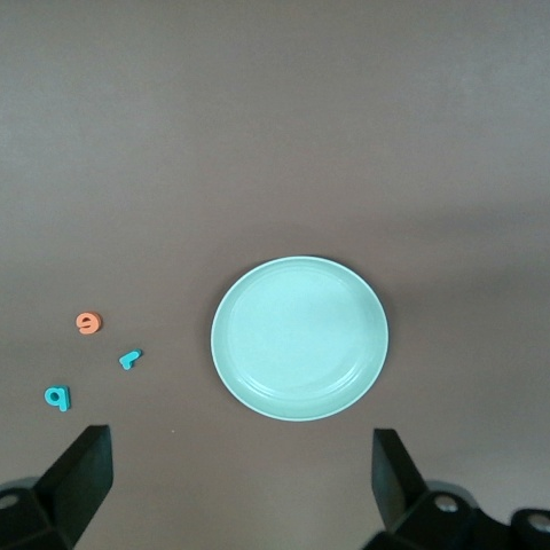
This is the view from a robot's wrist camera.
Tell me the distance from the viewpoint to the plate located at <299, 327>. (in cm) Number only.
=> 51.4
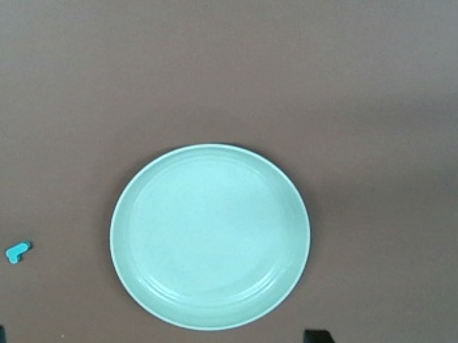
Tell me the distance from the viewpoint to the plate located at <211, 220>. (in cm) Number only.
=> 52.0
